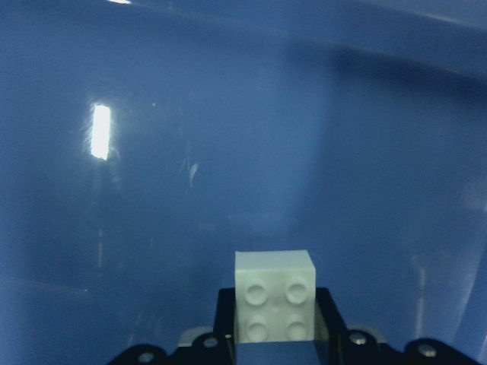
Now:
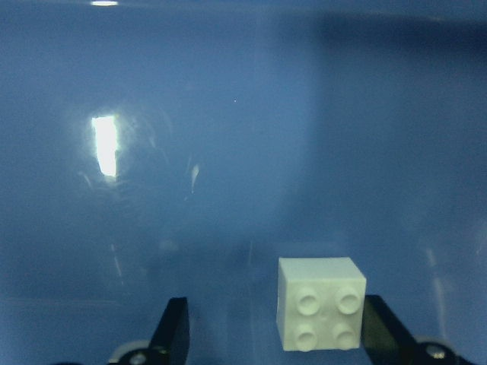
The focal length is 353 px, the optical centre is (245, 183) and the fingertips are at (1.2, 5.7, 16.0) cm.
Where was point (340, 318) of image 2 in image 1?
[291, 309]
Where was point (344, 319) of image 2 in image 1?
[295, 310]
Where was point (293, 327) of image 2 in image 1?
[244, 317]
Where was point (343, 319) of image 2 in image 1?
[294, 310]
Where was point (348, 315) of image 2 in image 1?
[297, 305]
